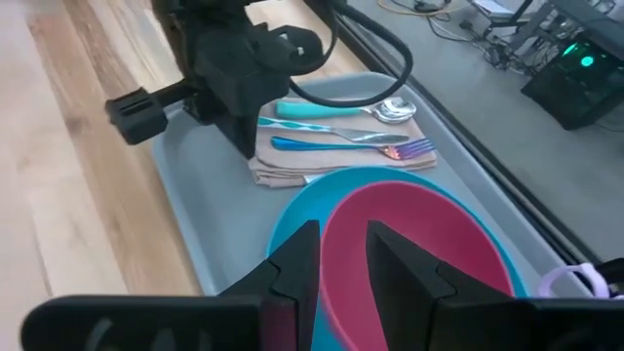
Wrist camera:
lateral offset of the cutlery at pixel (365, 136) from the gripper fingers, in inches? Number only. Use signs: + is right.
2.1
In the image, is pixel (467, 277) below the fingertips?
Yes.
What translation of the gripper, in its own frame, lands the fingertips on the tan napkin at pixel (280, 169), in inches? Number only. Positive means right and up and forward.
[-1.8, -2.2, 8.8]
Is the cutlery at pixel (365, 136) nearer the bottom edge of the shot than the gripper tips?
No.
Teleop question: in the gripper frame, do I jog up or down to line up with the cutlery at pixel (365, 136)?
down
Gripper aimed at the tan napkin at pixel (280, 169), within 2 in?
No.
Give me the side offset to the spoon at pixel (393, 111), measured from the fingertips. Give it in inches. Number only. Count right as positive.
3.8
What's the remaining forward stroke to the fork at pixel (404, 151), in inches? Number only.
11.6
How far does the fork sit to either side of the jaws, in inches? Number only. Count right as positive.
4.1
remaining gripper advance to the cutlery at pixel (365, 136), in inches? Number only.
11.8
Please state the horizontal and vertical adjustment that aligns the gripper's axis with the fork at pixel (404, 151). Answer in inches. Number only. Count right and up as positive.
[4.1, -2.2]
